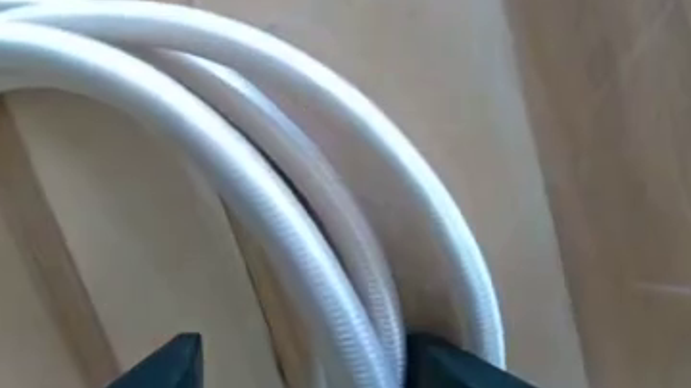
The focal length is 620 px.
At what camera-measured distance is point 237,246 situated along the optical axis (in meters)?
0.106

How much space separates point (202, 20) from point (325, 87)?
0.80 inches

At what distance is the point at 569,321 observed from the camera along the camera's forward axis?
0.322 ft

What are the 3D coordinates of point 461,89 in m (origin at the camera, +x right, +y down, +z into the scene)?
(0.016, -0.014, 0.091)

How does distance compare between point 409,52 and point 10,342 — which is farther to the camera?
point 10,342

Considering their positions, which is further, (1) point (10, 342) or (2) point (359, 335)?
(1) point (10, 342)

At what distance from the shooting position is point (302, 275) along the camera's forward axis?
0.294ft

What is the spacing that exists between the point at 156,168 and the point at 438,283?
1.98 inches

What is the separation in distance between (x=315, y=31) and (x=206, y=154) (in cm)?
2.4

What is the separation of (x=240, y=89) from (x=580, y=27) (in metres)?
0.046

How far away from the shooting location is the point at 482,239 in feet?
0.317

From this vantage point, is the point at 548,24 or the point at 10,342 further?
the point at 10,342

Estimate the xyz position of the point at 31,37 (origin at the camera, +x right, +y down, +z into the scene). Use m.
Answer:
(-0.047, -0.023, 0.089)

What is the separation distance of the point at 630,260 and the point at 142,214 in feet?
0.254

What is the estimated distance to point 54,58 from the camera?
8.9 cm

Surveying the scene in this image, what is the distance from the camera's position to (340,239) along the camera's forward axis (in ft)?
0.310

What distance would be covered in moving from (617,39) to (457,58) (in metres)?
0.019

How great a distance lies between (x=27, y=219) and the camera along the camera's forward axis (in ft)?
0.368

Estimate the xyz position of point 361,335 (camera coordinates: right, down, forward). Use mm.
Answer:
(2, 21, 92)

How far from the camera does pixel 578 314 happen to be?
0.319ft

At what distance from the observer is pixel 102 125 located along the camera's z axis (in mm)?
104
